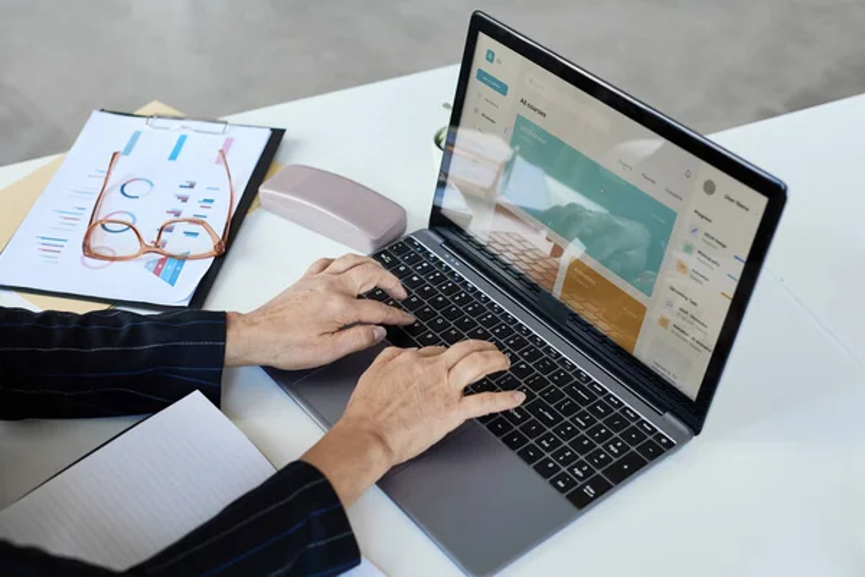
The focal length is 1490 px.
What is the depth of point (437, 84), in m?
1.567
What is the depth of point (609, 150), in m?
1.173
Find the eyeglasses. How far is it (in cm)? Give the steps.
Location: (183, 230)
Opposite edges: (87, 228), (229, 218)
Span in the image = √((229 − 87)² + (228 − 218)²) = 142 px
Physical span ≈ 12.9 cm
Depth = focal length × physical span ÷ span in the image = 1490 × 12.9 ÷ 142 = 135.4 cm
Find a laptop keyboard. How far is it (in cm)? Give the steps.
Location: (538, 370)
Opposite edges: (379, 251), (627, 476)
Span in the image = √((627 − 379)² + (476 − 251)²) = 335 px
Physical span ≈ 26.7 cm
Depth = focal length × physical span ÷ span in the image = 1490 × 26.7 ÷ 335 = 118.8 cm
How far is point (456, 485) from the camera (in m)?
1.133
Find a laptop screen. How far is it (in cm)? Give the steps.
Location: (600, 212)
Opposite edges: (467, 94), (724, 319)
Span in the image = √((724 − 467)² + (319 − 94)²) = 342 px
Physical span ≈ 27.3 cm
Depth = focal length × physical span ÷ span in the image = 1490 × 27.3 ÷ 342 = 118.9 cm
